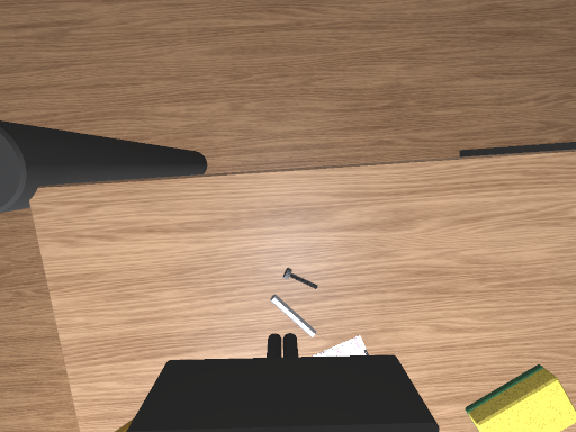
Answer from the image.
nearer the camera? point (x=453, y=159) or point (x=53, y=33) point (x=453, y=159)
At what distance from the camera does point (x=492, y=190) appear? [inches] 12.4 in
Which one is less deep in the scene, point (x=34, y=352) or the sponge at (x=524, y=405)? the sponge at (x=524, y=405)
